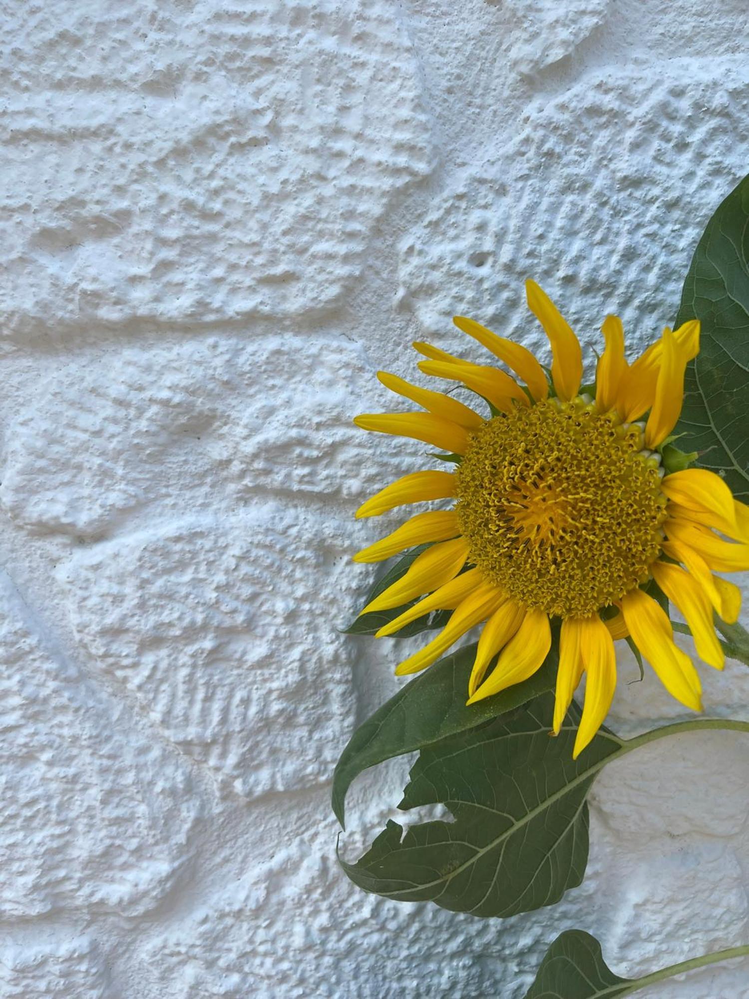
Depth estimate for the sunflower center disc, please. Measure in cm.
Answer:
approximately 44.3 centimetres
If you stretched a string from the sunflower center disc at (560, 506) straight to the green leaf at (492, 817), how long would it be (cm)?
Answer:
approximately 17.7 centimetres
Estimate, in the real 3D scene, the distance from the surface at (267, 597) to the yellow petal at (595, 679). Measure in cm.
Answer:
approximately 18.7 centimetres
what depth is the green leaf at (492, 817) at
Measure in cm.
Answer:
approximately 53.5 centimetres
